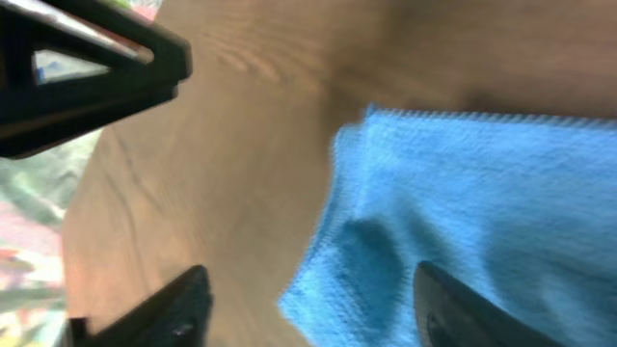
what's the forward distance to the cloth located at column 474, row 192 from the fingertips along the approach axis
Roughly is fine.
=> 2 cm
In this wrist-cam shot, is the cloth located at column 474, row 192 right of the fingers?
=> yes
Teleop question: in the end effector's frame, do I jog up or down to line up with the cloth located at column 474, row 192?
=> up
